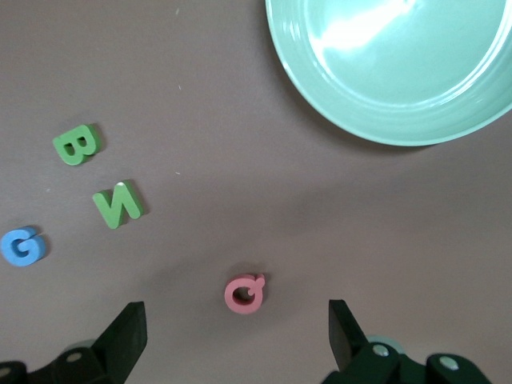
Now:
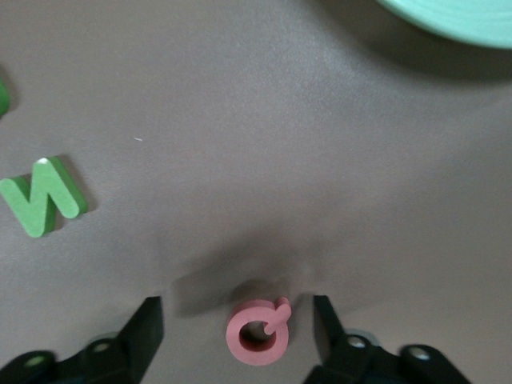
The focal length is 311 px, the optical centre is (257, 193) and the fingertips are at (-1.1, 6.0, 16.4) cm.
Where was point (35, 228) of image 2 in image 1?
[113, 223]
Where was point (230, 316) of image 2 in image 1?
[227, 283]
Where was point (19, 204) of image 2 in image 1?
[104, 208]
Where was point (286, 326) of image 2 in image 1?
[261, 291]
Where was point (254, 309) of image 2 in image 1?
[242, 279]
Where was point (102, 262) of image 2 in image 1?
[151, 245]
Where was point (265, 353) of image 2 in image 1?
[247, 306]
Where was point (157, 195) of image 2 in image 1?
[186, 207]
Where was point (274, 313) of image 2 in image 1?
[254, 282]
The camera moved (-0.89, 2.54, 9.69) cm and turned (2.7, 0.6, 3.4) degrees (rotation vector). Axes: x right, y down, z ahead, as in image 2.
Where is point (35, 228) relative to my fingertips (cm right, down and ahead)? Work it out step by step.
In image 1: (113, 223)
Lens distortion: small
Corrected for the turn = (113, 223) rotated by (-2.7, -0.6, -3.4) degrees = (111, 247)
Disparity in x = 111 - 35 = 76 px
Pixels from centre = 111 - 257 = -146 px
Depth = (focal length * move right - pixels from centre * move ahead) / disparity = (311 * (-0.89) - (-146) * 9.69) / 76 = (-276.79 - (-1414.74)) / 76 = 1137.95 / 76 = 15.0 cm
Right of the camera: about -10.9 cm
Down from the camera: about 1.7 cm
From the fingertips = (right, down, depth) - fingertips = (-10.9, 1.7, 15.0) - (-1.1, 6.0, 16.4) = (-9.8, -4.3, -1.4) cm
Would closing now pinch that exact spot? no
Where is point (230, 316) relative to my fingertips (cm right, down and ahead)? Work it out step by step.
In image 1: (227, 283)
Lens distortion: small, but the shift is too small to rely on once the turn is undone
Depth by eye: about 16.0 cm
Right of the camera = (x - centre x) * depth / focal length = (230 - 257) * 16.0 / 311 = -1.4 cm
Down from the camera = (y - centre y) * depth / focal length = (316 - 193) * 16.0 / 311 = 6.3 cm
From the fingertips = (right, down, depth) - fingertips = (-1.4, 6.3, 16.0) - (-1.1, 6.0, 16.4) = (-0.3, 0.3, -0.4) cm
Would closing now pinch that exact spot? yes
